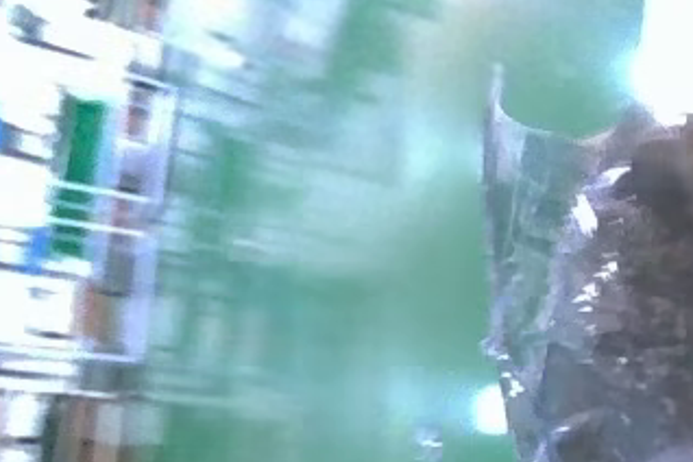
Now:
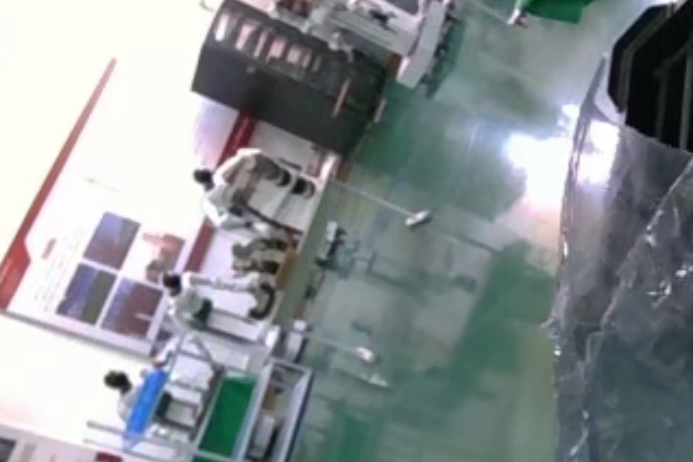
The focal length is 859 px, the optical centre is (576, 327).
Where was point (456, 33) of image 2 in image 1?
out of view
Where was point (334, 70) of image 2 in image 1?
out of view
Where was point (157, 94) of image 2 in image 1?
out of view
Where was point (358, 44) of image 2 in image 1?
out of view
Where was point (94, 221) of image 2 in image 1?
out of view
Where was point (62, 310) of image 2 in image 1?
out of view
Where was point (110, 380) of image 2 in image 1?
out of view
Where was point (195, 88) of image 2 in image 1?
out of view
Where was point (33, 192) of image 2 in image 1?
out of view
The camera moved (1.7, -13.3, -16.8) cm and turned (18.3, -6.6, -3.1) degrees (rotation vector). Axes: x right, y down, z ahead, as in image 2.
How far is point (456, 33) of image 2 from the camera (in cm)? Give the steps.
In image 1: out of view, so can't triangulate
Depth ≈ 627.1 cm
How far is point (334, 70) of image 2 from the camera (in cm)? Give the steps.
In image 1: out of view, so can't triangulate
Depth ≈ 700.1 cm
